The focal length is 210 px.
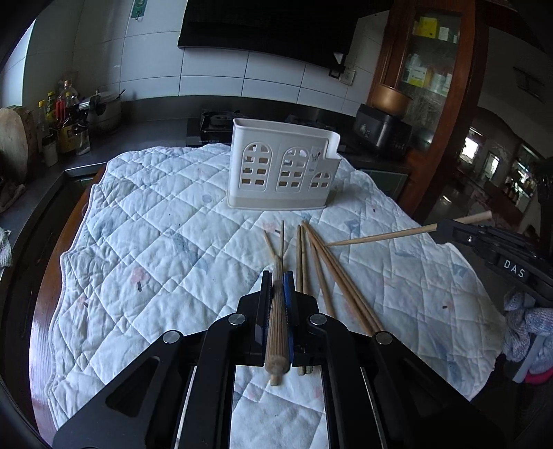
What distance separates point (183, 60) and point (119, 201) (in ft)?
2.83

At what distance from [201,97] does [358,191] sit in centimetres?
87.7

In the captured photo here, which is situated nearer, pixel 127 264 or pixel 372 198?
pixel 127 264

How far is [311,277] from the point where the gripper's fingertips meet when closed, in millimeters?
156

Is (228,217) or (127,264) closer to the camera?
(127,264)

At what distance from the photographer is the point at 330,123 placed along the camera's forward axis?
48.09 inches

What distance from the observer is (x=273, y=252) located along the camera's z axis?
294mm

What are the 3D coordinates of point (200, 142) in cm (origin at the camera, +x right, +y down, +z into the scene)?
(-26.2, -27.2, 64.3)

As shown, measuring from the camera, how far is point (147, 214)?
12.09 inches

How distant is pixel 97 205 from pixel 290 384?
416 mm

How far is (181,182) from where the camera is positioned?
1.300 feet

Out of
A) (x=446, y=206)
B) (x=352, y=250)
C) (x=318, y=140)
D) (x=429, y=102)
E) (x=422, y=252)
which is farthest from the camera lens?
(x=446, y=206)

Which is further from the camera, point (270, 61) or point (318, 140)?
point (270, 61)

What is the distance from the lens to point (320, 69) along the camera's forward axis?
0.98 metres

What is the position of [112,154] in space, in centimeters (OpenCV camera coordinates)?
(-52.9, -21.9, 50.1)

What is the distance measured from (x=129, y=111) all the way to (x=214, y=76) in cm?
46.2

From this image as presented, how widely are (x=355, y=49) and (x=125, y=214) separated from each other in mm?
1449

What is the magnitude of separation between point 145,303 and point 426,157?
4.227 ft

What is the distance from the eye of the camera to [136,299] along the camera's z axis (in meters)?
0.19

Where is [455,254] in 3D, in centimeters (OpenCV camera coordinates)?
(40.1, 7.0, 35.6)

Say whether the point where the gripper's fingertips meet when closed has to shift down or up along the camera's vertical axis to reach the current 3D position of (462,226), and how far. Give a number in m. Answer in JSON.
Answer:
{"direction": "up", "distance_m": 0.032}

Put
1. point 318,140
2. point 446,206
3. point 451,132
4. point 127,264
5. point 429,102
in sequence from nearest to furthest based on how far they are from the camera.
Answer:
point 127,264 < point 318,140 < point 451,132 < point 429,102 < point 446,206

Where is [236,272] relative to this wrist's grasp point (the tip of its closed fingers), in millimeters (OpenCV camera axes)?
(-52, 27, 128)

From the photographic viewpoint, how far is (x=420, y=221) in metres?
1.17

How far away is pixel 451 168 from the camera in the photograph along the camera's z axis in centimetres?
93.3

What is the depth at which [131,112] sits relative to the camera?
75.6cm

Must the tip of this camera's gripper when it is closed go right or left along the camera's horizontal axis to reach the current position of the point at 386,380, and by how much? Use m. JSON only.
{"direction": "right", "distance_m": 0.030}
